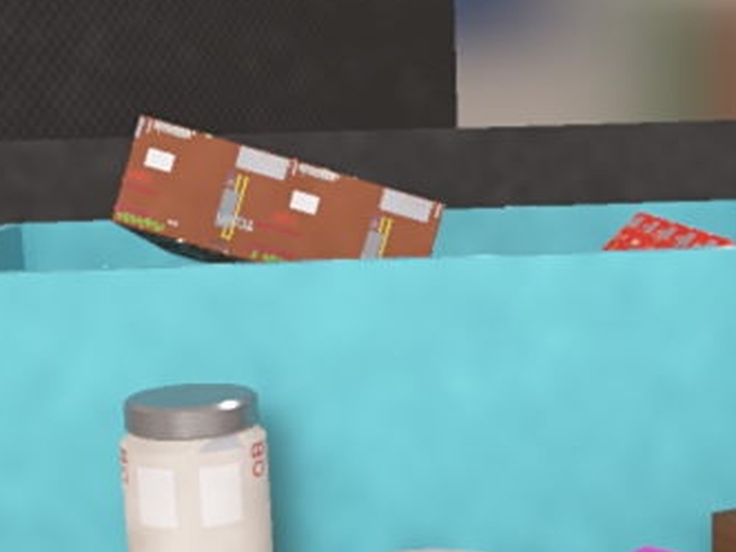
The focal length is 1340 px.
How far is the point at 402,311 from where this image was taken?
0.68 m

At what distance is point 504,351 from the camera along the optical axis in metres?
0.69

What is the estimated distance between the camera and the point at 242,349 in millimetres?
685

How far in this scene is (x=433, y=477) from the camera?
27.25 inches

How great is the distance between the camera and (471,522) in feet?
2.28
